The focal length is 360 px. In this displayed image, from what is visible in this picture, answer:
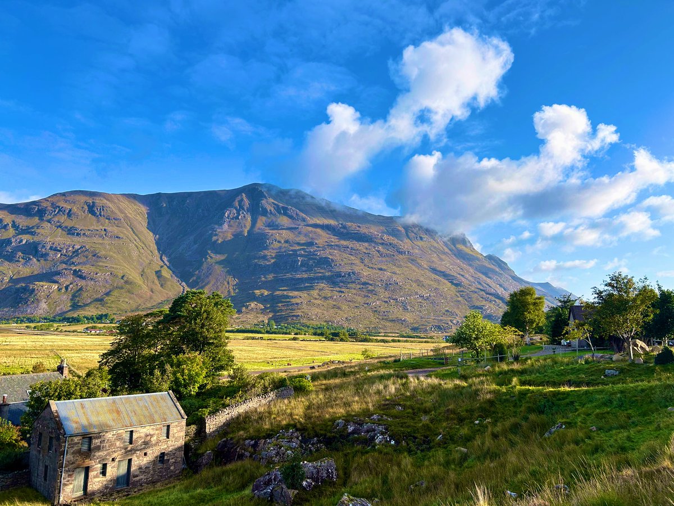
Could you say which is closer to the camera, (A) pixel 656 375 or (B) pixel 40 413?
(A) pixel 656 375

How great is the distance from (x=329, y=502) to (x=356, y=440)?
28.3ft

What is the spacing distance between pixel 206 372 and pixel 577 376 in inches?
1713

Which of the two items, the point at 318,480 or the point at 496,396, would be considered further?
the point at 496,396

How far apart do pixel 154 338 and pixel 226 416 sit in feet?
61.5

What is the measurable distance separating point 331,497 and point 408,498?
5.14 m

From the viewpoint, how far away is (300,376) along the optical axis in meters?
47.8

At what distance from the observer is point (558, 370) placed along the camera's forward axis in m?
32.7

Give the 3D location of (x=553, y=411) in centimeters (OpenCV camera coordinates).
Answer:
(1341, 983, 2217)

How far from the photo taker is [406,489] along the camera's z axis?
58.1 ft

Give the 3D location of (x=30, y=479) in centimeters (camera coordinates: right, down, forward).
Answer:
(-2870, 2119, 3347)

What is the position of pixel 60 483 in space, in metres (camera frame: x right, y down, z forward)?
(-22.31, 18.63, 28.92)

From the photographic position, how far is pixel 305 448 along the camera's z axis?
2759cm

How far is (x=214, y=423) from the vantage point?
38.1 metres

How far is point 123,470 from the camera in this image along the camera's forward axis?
32.2 m

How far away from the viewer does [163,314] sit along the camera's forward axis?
54.3 metres

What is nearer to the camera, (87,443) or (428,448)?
(428,448)

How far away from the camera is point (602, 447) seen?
48.9ft

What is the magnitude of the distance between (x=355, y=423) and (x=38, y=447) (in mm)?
29347

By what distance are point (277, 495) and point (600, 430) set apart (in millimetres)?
17264

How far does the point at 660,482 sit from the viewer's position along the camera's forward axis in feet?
27.9

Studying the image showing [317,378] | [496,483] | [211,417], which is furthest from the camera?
[317,378]

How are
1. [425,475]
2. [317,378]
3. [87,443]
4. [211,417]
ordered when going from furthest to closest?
[317,378] → [211,417] → [87,443] → [425,475]
